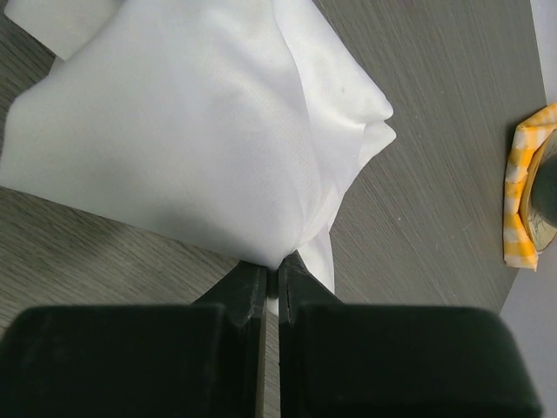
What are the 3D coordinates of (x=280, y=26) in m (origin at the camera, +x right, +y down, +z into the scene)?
(0.000, -0.093, 0.173)

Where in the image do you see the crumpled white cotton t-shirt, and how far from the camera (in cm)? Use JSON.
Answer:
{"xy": [191, 131], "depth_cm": 13.1}

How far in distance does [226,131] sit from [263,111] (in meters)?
0.017

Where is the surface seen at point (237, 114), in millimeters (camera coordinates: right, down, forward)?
(-17, -36, 132)

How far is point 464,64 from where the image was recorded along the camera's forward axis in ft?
1.309

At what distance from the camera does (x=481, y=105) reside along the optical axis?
0.440 m

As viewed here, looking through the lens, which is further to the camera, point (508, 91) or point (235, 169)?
point (508, 91)

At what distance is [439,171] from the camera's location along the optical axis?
0.397 metres

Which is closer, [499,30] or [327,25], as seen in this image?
[327,25]

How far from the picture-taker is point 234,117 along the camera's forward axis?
0.132 m

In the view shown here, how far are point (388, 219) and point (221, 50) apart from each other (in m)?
0.261

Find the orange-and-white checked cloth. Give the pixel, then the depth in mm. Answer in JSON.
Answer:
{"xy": [513, 198], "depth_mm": 507}

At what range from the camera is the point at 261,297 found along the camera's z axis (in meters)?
0.085

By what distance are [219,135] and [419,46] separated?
0.980 feet

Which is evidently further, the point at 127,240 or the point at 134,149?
the point at 127,240

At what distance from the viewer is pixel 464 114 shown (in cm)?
41.5

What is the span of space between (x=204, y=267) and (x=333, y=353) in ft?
0.680

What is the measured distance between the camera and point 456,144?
0.413 metres

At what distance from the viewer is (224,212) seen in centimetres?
12.8
